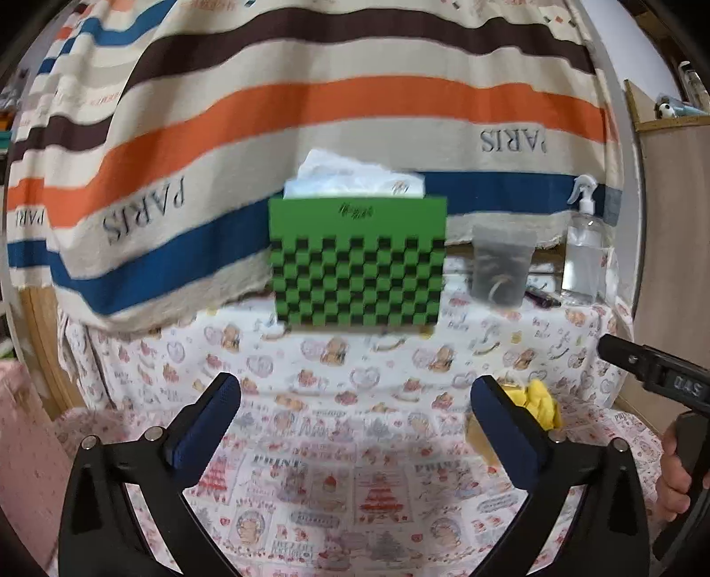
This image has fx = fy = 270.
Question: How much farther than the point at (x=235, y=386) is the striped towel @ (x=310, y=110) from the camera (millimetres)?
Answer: 202mm

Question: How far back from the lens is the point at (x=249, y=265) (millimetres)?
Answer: 326mm

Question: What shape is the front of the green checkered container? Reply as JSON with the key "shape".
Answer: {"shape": "rectangle"}

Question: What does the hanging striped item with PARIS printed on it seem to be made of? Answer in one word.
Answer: fabric

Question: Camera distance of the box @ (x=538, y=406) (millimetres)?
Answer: 277mm

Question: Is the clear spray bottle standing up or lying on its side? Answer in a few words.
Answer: standing upright

